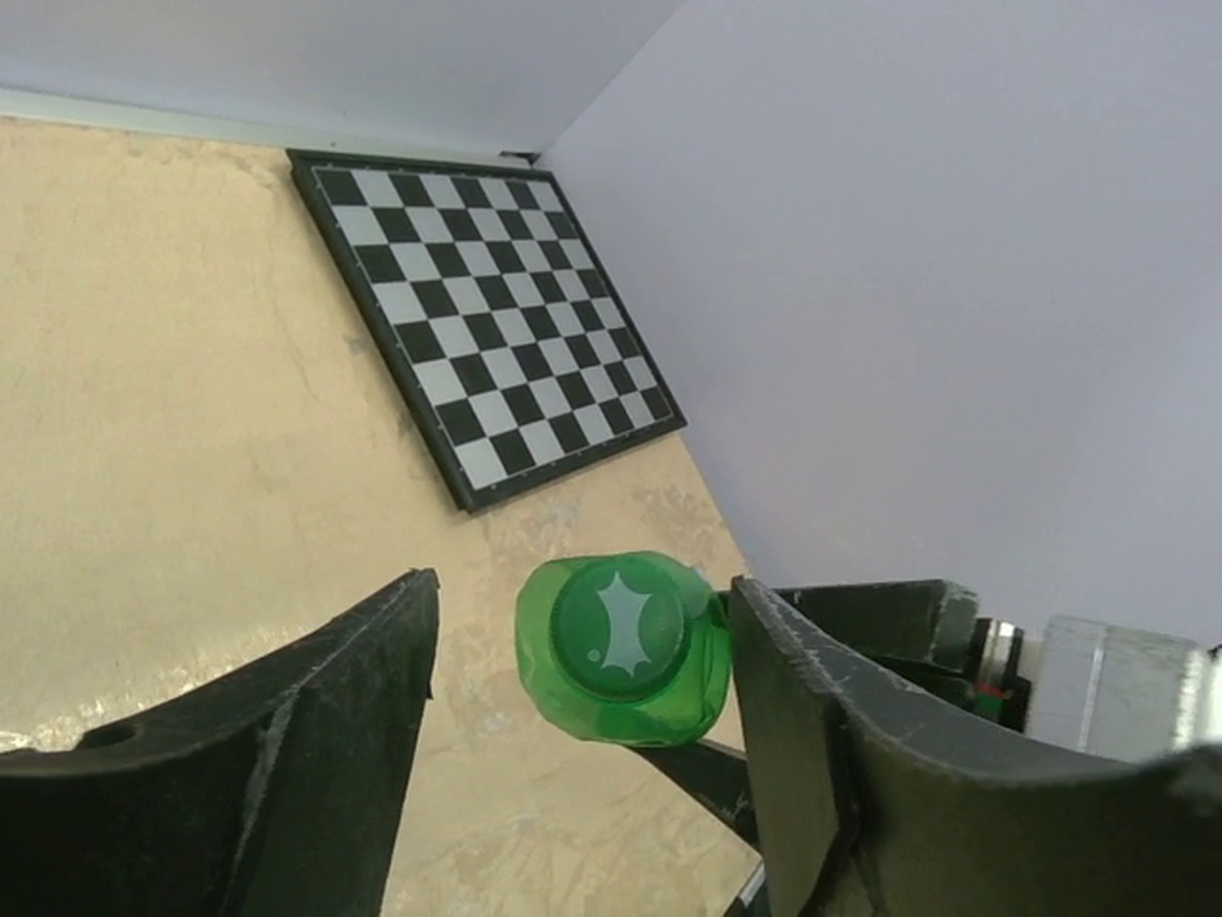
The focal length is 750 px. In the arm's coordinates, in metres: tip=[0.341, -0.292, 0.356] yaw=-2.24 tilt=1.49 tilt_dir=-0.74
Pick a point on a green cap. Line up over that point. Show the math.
Green cap: at (623, 639)
Where the gripper would land: (557, 601)
Error right in the image ≈ 0.010 m
Error up in the image ≈ -0.008 m
Image right, in the arm's axes = (cos(yaw), sin(yaw)) = (cos(-2.24), sin(-2.24)) = (-0.620, -0.784)
Image up, in the arm's axes = (-sin(yaw), cos(yaw)) = (0.784, -0.620)
Move = error right * image right + error up * image up = 0.010 * (-0.620, -0.784) + (-0.008) * (0.784, -0.620) = (-0.012, -0.003) m
New position = tip + move = (0.341, -0.292) + (-0.012, -0.003) = (0.329, -0.295) m
Length of the move = sqrt((-0.012)^2 + (-0.003)^2) = 0.012 m
Lined up to begin with (within 0.02 m)? 0.012 < 0.02, so yes
